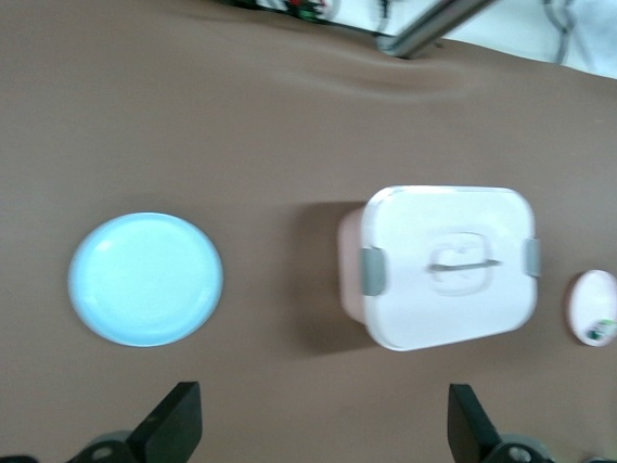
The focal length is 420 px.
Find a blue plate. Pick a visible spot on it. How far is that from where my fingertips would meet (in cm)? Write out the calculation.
Where the fingertips would meet: at (324, 407), depth ≈ 16.4 cm
Blue plate: at (145, 279), depth ≈ 58.9 cm
Ahead = object depth - fingertip depth = 58.9 - 16.4 = 42.5 cm
Right of the fingertips ≈ -27.8 cm
Down from the fingertips ≈ -1.9 cm
Total distance = √(ahead² + right² + down²) = √(42.5² + (-27.8)² + (-1.9)²) = 50.8 cm
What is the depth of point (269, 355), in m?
0.68
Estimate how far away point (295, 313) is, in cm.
69.4
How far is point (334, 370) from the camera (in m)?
0.73
